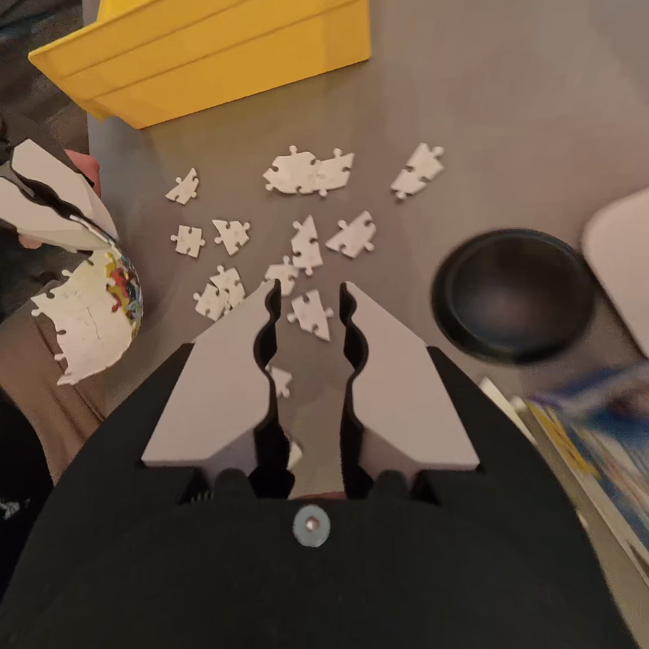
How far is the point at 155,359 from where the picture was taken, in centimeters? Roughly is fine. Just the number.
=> 28
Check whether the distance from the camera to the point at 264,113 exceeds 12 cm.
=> Yes.
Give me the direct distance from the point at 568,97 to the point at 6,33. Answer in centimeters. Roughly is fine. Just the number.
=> 332
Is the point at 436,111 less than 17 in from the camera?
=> Yes.
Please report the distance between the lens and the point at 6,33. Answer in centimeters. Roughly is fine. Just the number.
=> 186
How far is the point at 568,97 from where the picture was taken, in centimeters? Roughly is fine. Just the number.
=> 21
